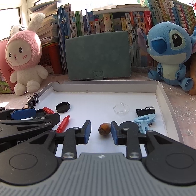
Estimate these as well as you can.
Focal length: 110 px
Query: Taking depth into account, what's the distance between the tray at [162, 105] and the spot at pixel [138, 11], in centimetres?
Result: around 34.1 centimetres
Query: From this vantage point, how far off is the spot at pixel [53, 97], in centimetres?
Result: around 29.9 centimetres
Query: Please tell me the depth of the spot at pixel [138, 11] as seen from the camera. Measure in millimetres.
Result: around 296 millimetres
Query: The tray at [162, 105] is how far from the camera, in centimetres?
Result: around 19.9 centimetres
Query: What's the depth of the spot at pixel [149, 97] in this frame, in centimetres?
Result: around 24.2 centimetres
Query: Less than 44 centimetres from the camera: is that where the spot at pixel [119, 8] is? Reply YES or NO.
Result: YES
